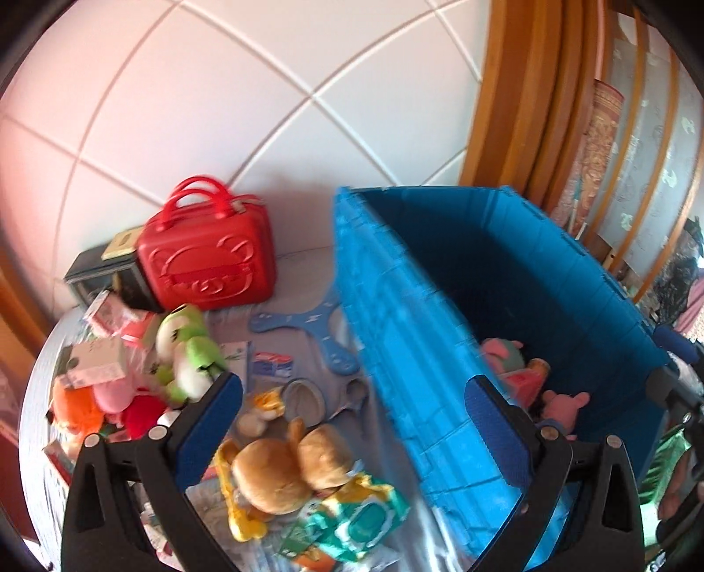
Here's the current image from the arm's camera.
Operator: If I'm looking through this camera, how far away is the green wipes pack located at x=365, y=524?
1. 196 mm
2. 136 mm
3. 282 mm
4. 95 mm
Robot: 3.
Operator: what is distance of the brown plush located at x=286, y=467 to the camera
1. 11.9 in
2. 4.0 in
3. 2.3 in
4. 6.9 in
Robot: 1.
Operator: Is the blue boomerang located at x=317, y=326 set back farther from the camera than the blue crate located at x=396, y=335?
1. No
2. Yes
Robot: 2.
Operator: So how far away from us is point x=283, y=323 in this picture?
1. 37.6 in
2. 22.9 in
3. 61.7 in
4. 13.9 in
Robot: 2.
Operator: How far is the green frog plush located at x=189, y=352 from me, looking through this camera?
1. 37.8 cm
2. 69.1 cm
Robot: 1.
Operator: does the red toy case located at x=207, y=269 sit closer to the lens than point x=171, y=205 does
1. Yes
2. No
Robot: 2.
